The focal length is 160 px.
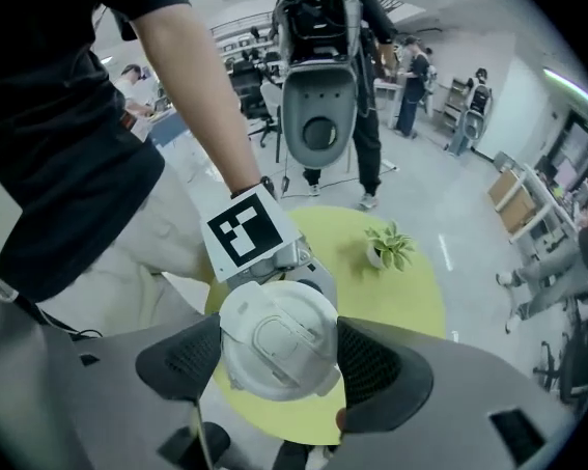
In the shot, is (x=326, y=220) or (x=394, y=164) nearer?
(x=326, y=220)

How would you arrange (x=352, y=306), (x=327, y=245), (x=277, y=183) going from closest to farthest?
1. (x=352, y=306)
2. (x=327, y=245)
3. (x=277, y=183)

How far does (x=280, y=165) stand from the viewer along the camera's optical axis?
164.7 cm

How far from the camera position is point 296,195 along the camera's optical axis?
140.6 centimetres

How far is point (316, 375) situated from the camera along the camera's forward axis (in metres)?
0.086

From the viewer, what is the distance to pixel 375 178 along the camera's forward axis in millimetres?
1107

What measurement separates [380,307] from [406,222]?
1.219 metres

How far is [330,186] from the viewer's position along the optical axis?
1.433 m

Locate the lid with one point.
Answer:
(279,343)

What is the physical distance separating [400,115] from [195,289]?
357.4 cm

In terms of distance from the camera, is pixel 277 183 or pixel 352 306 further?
pixel 277 183

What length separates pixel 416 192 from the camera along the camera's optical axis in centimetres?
134.9

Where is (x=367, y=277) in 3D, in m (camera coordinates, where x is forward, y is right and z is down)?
(0.303, 0.154, 0.087)

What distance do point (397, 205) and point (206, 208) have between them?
181.3 cm

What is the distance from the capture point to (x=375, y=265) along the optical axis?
305mm

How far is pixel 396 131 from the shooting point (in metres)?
2.074

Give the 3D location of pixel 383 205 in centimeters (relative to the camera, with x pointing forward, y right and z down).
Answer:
(127.8, 78.6, -25.8)

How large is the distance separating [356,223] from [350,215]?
28 millimetres
